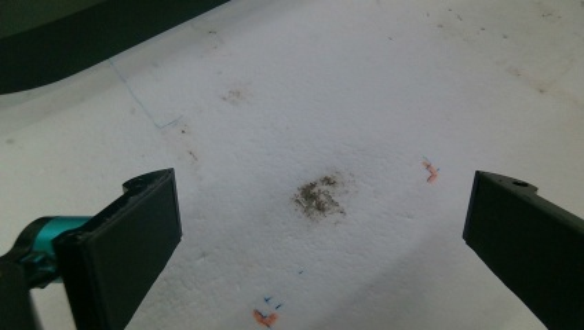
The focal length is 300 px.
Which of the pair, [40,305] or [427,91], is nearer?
[40,305]

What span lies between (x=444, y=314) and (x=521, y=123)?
0.367ft

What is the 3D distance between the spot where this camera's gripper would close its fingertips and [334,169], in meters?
0.03

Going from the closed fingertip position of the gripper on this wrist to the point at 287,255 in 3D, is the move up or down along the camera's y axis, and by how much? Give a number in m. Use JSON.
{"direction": "down", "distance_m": 0.030}

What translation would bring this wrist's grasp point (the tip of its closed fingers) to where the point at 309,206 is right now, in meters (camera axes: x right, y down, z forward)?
(-0.002, 0.012, 0.022)

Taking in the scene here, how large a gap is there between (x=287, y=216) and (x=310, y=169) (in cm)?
2.6

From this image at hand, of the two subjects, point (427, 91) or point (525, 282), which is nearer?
point (525, 282)

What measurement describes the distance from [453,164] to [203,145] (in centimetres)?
12.5

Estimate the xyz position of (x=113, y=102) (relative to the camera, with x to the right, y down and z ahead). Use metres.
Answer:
(-0.097, -0.034, 0.162)

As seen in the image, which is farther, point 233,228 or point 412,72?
point 412,72

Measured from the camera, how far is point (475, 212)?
3.51 inches

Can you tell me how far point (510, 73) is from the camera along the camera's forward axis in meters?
0.18

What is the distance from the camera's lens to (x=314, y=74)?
0.568ft

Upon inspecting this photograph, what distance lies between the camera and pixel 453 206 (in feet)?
0.45

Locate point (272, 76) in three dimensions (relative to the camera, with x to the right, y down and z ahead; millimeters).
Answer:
(-12, -51, 172)

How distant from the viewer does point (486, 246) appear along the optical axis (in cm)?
8.6

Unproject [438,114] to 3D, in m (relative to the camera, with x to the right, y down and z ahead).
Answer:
(0.079, -0.027, 0.161)

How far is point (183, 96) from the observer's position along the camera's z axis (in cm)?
16.4

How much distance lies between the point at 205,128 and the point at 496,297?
150mm

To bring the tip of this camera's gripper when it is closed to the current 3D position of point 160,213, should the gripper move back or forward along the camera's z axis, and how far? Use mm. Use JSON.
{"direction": "back", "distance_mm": 38}

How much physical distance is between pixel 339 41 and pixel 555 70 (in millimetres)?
130

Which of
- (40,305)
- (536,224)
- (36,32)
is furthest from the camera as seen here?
(36,32)

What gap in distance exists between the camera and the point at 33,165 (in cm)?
14.3

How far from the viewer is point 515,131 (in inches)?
6.17

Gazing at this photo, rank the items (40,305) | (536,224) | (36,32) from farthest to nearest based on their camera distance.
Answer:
(36,32) → (40,305) → (536,224)

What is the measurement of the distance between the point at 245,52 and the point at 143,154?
8.4cm

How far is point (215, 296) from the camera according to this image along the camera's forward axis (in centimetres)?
11.8
